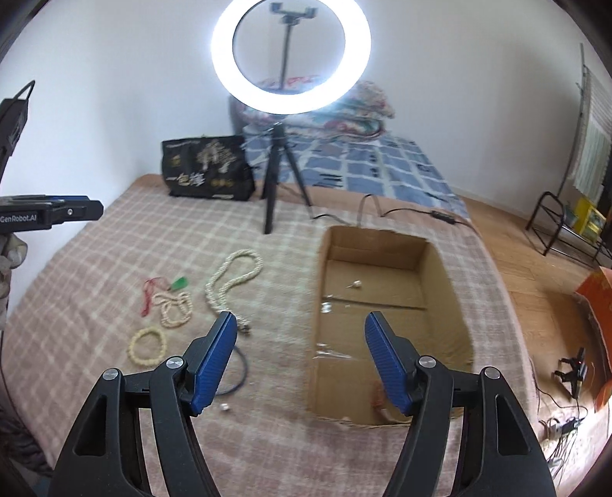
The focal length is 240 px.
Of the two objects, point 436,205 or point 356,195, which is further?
point 436,205

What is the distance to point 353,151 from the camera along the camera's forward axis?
36.67 inches

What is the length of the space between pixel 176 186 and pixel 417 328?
1.884 feet

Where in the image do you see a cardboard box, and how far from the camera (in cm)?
[383,302], 30.5 cm

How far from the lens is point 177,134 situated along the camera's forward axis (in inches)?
27.69

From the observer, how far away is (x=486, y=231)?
113.0 centimetres

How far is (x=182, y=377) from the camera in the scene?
0.065 metres

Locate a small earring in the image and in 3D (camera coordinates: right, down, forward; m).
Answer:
[225,407], at (-0.080, 0.159, 0.191)

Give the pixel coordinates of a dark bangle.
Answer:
(238,373)

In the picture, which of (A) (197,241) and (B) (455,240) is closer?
(A) (197,241)

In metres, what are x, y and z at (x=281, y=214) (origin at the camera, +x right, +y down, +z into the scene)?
(-0.049, -0.068, 0.473)

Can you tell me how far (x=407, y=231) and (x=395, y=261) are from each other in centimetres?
13.2

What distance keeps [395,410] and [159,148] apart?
892 millimetres

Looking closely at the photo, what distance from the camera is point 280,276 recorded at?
34.4 cm

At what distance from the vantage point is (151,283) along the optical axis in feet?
1.018

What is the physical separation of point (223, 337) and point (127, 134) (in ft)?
2.374

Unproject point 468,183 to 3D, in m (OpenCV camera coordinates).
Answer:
(1.203, -0.484, 1.417)

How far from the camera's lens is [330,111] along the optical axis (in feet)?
3.156

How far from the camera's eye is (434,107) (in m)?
1.184

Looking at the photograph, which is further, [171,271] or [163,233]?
[163,233]
